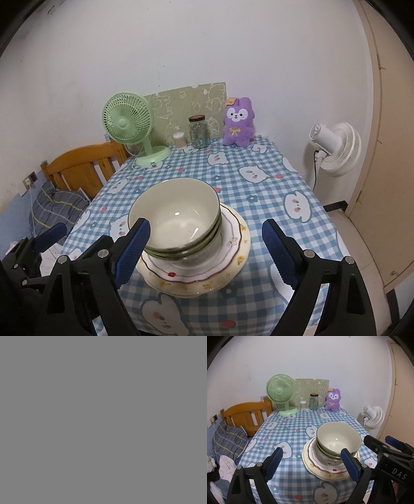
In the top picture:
Question: Farther one, the blue checked table near column 259, row 196 or the white fan near column 333, row 147?
(1) the white fan (2) the blue checked table
Answer: 1

Question: Farther one, the purple plush near column 238, row 124 or the green fan near column 128, row 121?
(1) the green fan (2) the purple plush
Answer: 2

Question: Farther one, the larger cream plate near column 220, row 280 or the spot at pixel column 271, row 236?
(1) the larger cream plate near column 220, row 280 (2) the spot at pixel column 271, row 236
Answer: 1

Question: Farther one, the spot at pixel column 150, row 176 or the spot at pixel column 260, row 221?
(1) the spot at pixel column 260, row 221 (2) the spot at pixel column 150, row 176
Answer: 2

